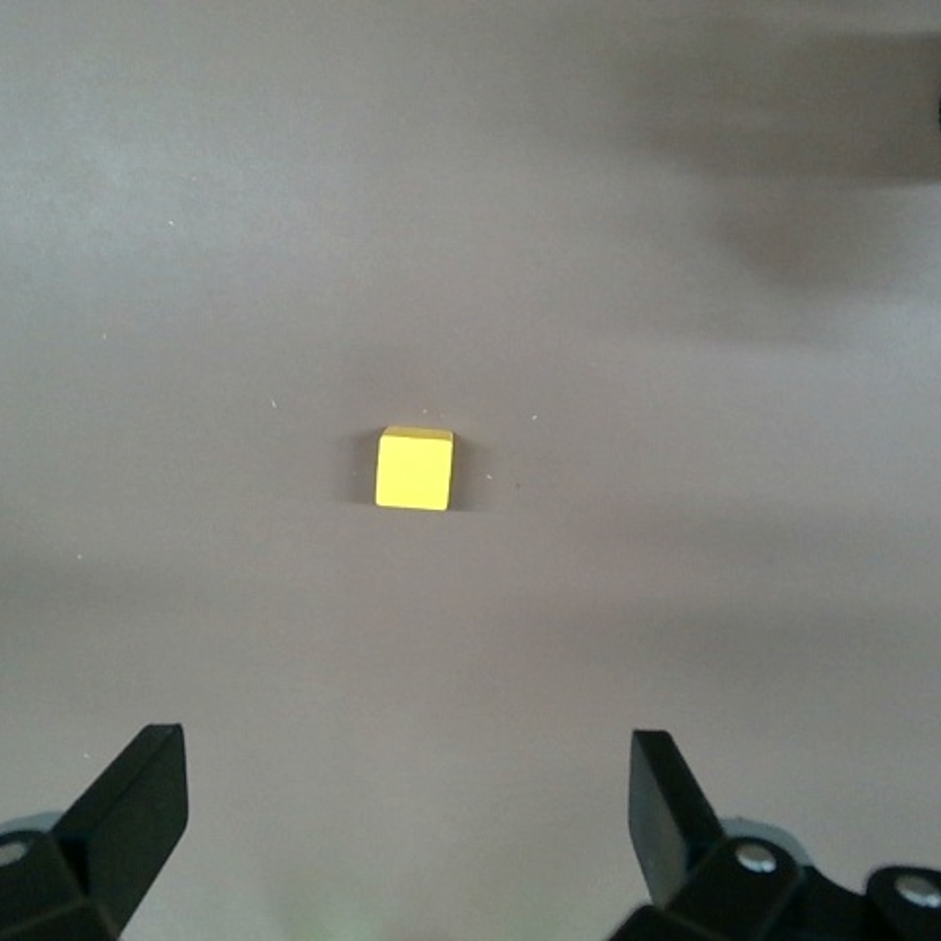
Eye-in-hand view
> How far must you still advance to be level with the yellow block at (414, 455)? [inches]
About 14.2 inches along the axis.
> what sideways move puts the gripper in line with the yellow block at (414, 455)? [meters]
0.020 meters left, roughly.
